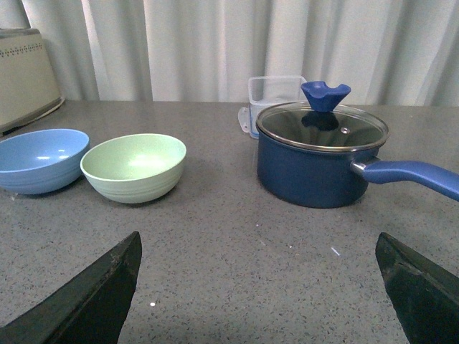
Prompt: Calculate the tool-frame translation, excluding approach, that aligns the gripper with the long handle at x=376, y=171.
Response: Right: 14.4 centimetres, then down: 7.4 centimetres

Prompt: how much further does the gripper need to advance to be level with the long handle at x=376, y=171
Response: 18.1 centimetres

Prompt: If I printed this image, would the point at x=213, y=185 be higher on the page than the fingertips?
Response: Yes

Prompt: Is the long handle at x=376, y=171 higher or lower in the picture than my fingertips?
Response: Higher

